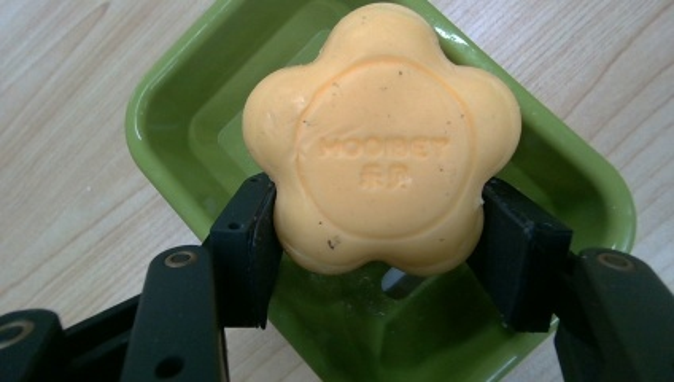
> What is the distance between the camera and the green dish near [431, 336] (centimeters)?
Around 10.6 centimeters.
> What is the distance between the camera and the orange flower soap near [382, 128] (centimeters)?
Around 6.3 centimeters.
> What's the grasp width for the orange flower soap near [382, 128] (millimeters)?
54 millimeters
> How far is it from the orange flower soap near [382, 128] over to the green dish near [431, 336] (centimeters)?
Best guess: 7.4 centimeters.
